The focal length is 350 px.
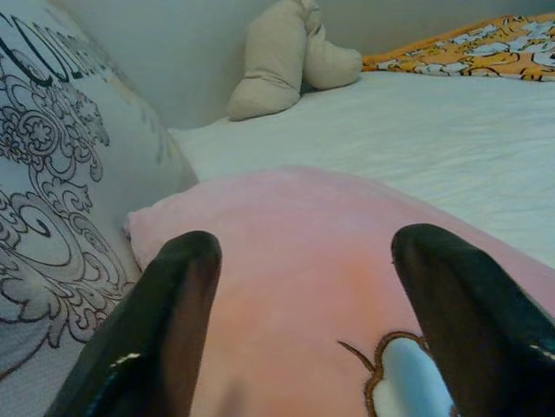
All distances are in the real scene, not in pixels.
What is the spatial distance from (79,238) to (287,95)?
918mm

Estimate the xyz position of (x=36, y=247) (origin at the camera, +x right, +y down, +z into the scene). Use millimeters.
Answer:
(-121, 19, 175)

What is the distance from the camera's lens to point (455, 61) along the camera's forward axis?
1.063 m

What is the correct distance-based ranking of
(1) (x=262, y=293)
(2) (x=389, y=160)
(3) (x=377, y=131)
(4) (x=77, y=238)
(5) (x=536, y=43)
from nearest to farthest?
1. (1) (x=262, y=293)
2. (4) (x=77, y=238)
3. (2) (x=389, y=160)
4. (3) (x=377, y=131)
5. (5) (x=536, y=43)

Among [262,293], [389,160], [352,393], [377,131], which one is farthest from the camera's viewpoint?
[377,131]

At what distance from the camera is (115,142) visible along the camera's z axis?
14.43 inches

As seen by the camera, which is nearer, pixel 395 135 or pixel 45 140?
pixel 45 140

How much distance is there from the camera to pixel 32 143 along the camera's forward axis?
0.735ft

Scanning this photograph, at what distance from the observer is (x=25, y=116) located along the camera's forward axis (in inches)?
8.97

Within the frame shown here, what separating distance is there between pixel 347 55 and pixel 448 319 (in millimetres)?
1182

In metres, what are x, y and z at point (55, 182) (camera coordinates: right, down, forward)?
(-0.149, -0.018, 0.234)

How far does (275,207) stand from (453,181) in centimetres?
35.8

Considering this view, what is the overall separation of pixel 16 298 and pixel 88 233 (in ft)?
0.372

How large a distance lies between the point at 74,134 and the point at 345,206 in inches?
8.84

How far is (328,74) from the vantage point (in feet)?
3.675

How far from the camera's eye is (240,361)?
14.9cm

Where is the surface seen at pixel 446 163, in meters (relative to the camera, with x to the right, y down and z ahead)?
(0.260, -0.071, 0.551)

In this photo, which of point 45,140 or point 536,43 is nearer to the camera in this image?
point 45,140

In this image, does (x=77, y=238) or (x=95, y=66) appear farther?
(x=95, y=66)

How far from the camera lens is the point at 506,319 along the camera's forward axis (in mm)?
61

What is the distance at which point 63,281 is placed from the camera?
175 mm

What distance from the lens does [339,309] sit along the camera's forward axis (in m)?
0.157

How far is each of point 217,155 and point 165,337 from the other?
796 mm
